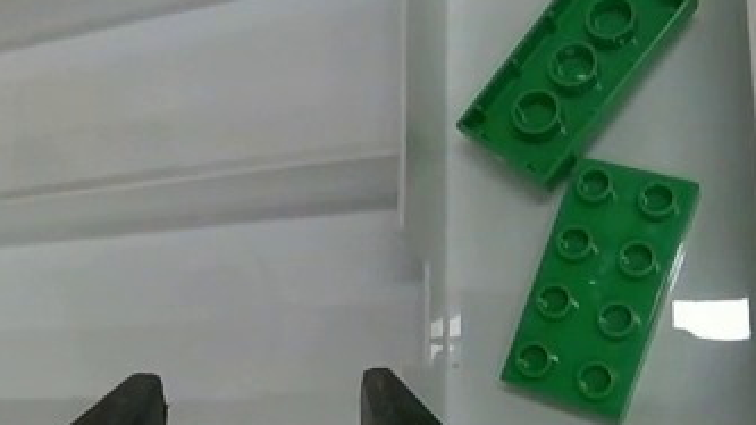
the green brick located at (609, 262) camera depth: 22.7 cm
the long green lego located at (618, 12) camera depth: 24.3 cm
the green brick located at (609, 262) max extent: 6.2 cm
